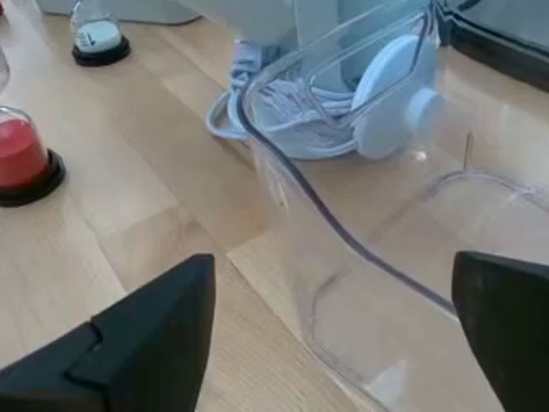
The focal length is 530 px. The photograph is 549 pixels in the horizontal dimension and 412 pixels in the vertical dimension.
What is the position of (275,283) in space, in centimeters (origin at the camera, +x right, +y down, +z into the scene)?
(0.1, 3.5, 24.4)

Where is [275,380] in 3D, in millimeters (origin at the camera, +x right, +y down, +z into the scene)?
(0, 67, 209)

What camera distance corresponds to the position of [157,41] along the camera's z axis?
45.0 centimetres

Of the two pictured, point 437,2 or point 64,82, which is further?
point 64,82

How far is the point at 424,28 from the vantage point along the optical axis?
0.28m

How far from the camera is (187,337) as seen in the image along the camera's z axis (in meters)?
0.09

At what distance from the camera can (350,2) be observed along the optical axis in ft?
0.81

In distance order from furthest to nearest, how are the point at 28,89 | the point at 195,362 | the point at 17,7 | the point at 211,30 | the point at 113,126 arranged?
the point at 17,7 → the point at 211,30 → the point at 28,89 → the point at 113,126 → the point at 195,362

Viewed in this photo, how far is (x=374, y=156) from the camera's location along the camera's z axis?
0.29 metres

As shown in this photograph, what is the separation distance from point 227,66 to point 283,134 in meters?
0.14

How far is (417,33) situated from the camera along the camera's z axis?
0.27 m

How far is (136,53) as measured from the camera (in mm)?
436

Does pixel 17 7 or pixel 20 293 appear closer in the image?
pixel 20 293

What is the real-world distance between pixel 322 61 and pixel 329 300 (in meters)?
0.12

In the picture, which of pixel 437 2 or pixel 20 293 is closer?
pixel 20 293

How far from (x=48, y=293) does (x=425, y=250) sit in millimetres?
178

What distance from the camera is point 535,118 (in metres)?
0.32

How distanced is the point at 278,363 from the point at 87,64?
0.31m

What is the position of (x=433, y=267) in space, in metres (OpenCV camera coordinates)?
(0.073, 0.028, 0.244)

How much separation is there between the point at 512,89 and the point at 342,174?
14.6 cm

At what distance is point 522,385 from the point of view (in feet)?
0.27

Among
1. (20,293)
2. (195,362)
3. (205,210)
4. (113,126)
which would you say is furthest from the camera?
(113,126)

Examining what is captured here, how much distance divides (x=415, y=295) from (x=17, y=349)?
6.76 inches
